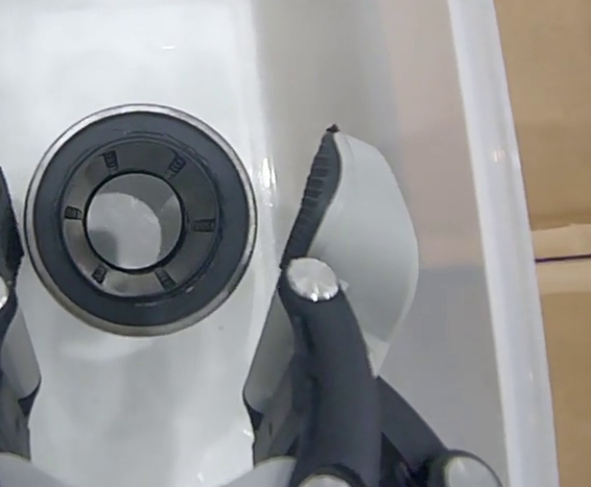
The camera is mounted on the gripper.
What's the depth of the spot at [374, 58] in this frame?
Roughly 0.125 metres.
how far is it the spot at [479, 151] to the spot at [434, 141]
Close to 0.011 metres.
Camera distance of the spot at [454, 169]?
0.104 metres from the camera.
